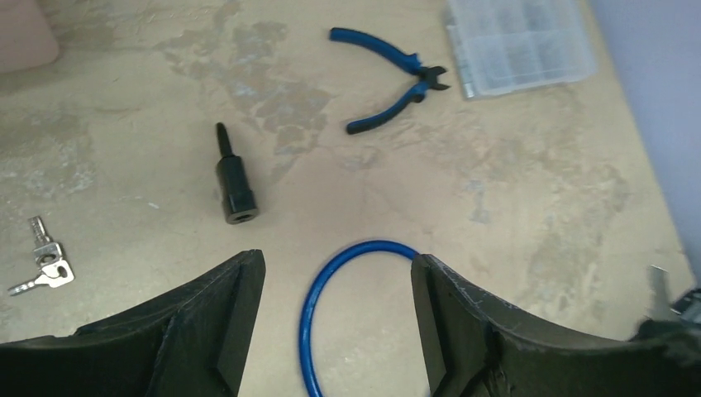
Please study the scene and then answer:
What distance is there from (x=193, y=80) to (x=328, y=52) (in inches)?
5.77

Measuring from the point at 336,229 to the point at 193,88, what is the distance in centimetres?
19.6

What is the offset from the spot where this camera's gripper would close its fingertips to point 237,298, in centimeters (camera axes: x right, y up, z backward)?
(-3.0, -0.7, 3.4)

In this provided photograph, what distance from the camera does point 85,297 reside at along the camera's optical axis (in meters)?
0.289

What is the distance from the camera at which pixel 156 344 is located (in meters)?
0.068

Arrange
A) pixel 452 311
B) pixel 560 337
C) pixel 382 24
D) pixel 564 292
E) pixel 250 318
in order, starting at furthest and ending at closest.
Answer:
pixel 564 292
pixel 382 24
pixel 250 318
pixel 452 311
pixel 560 337

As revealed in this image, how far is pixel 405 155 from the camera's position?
412 millimetres

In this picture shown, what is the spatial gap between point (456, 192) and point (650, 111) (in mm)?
418

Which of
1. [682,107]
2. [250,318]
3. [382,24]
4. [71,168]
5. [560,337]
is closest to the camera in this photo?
[560,337]

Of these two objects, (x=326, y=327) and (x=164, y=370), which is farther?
(x=326, y=327)

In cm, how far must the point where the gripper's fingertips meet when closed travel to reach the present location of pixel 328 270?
21.2

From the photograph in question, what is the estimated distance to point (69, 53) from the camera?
1.014ft

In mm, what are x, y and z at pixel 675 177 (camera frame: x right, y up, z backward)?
(527, 37, -579)

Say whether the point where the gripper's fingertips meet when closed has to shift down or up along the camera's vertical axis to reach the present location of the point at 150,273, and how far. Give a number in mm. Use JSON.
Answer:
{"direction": "down", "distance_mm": 39}

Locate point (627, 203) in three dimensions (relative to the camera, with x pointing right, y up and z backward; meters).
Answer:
(0.414, -0.005, -0.536)

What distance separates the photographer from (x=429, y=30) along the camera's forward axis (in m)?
0.448

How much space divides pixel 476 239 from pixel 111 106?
40.4cm

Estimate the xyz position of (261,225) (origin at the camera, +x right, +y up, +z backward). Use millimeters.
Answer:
(-91, -25, -346)

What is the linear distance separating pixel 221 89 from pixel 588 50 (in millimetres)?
480

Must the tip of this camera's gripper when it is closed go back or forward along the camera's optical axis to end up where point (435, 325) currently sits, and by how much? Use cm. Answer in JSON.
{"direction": "back", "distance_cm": 3.8}

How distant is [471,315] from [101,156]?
13.42 inches

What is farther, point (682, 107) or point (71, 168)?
point (682, 107)

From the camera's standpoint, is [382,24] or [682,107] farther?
[682,107]

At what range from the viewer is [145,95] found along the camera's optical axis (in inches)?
12.82

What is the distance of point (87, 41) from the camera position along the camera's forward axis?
31.5 centimetres

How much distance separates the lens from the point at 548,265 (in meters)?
0.465

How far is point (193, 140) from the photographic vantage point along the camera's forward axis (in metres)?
0.335
